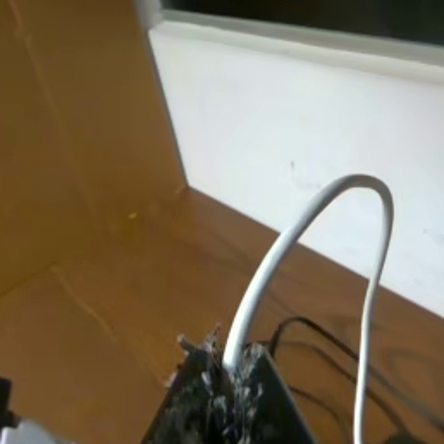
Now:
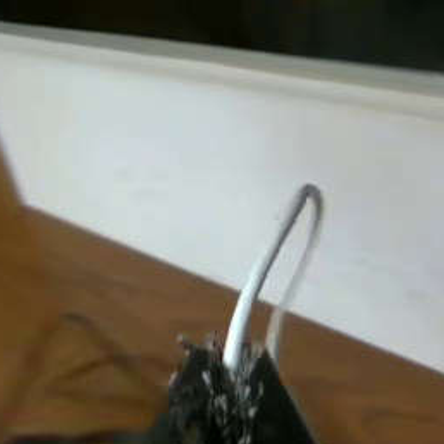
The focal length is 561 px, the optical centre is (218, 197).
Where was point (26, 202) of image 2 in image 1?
[190, 183]
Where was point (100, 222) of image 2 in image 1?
[257, 208]
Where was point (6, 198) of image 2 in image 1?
[172, 179]
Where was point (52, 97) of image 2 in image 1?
[226, 84]
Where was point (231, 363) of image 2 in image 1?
on the gripper
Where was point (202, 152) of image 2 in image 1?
[370, 146]
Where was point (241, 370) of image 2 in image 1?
on the gripper
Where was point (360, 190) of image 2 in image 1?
out of view
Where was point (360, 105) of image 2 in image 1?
out of view
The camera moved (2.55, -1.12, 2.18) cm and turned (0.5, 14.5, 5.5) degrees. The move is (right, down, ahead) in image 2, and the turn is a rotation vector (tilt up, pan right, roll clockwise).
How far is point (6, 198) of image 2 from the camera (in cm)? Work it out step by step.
In image 1: (172, 179)
Lens distortion: small
Without the rotation = (172, 179) rotated by (-0.5, -14.5, -5.5) degrees = (22, 195)
Disparity in x = 22 − 6 = 16 px
Pixels from centre = 22 − 218 = -196 px
Depth = (focal length × move right − pixels from centre × move ahead) ÷ disparity = (561 × 2.55 − (-196) × 2.18) ÷ 16 = (1430.55 − (-427.28)) ÷ 16 = 1857.83 ÷ 16 = 116.1 cm
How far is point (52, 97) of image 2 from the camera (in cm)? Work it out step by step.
In image 1: (226, 84)
Lens distortion: small
Without the rotation = (226, 84) rotated by (-0.5, -14.5, -5.5) degrees = (71, 92)
Disparity in x = 71 − 52 = 19 px
Pixels from centre = 71 − 218 = -147 px
Depth = (focal length × move right − pixels from centre × move ahead) ÷ disparity = (561 × 2.55 − (-147) × 2.18) ÷ 19 = (1430.55 − (-320.46)) ÷ 19 = 1751.01 ÷ 19 = 92.2 cm
